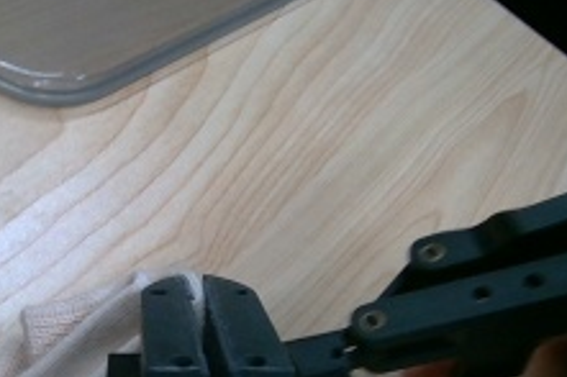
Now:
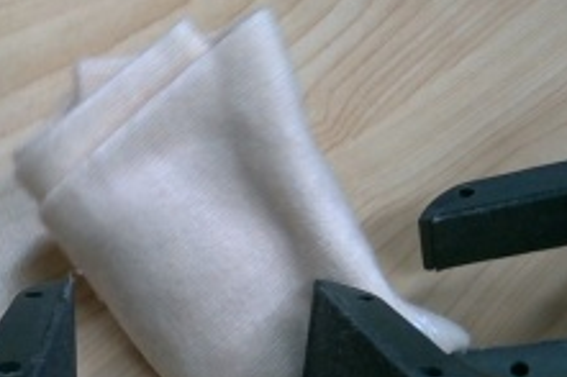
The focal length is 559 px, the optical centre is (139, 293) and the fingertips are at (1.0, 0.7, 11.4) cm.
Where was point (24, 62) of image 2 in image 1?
out of view
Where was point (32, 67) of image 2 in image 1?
out of view
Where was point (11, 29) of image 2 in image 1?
out of view
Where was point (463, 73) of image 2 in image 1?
[325, 180]
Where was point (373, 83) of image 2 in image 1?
[244, 202]
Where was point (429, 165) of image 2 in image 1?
[297, 285]
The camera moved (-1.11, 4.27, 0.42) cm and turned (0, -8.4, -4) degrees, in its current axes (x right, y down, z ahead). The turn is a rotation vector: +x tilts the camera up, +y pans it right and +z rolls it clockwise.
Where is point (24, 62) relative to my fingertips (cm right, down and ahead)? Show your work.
In image 1: out of view, so can't triangulate
Depth by eye ~ 15.9 cm
Right of the camera = (x - centre x) * depth / focal length = (24 - 139) * 15.9 / 559 = -3.3 cm
Down from the camera = (y - centre y) * depth / focal length = (62 - 293) * 15.9 / 559 = -6.6 cm
Offset = (right, down, depth) - fingertips = (-3.3, -6.6, 15.9) - (1.0, 0.7, 11.4) = (-4.3, -7.3, 4.5) cm
Between the fingers? no
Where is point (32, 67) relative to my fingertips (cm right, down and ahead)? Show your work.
In image 1: out of view, so can't triangulate
Depth by eye ~ 15.9 cm
Right of the camera = (x - centre x) * depth / focal length = (32 - 139) * 15.9 / 559 = -3.0 cm
Down from the camera = (y - centre y) * depth / focal length = (67 - 293) * 15.9 / 559 = -6.4 cm
Offset = (right, down, depth) - fingertips = (-3.0, -6.4, 15.9) - (1.0, 0.7, 11.4) = (-4.0, -7.1, 4.5) cm
Between the fingers? no
